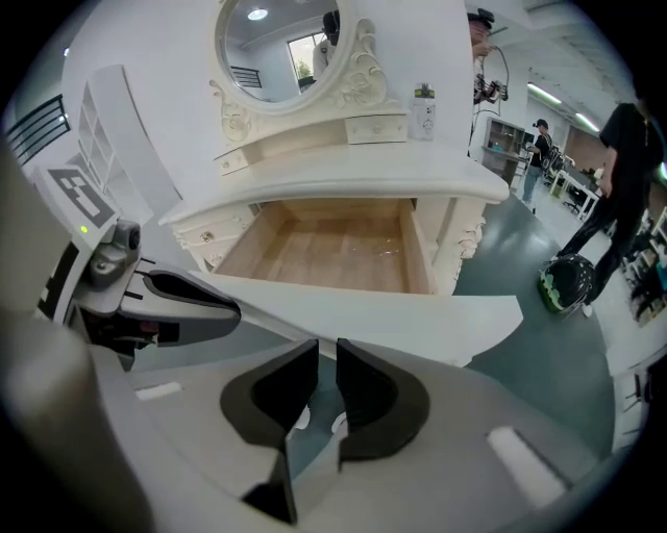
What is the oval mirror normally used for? Viewing one's reflection.
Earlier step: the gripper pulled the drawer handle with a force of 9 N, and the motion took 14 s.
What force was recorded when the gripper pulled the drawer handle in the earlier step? 9 N
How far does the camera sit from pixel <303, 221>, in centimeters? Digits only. 39.7
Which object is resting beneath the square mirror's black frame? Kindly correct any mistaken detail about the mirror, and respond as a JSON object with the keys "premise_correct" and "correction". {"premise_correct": false, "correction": "The mirror is rounded rather than square, and its frame is white rather than black."}
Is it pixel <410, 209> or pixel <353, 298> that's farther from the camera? pixel <410, 209>
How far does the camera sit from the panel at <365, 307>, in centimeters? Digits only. 12.1
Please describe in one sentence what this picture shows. The picture shows robotic grippers in front of an ornate white dressing table with an open, wood-lined drawer, while people stand in the room to the right.
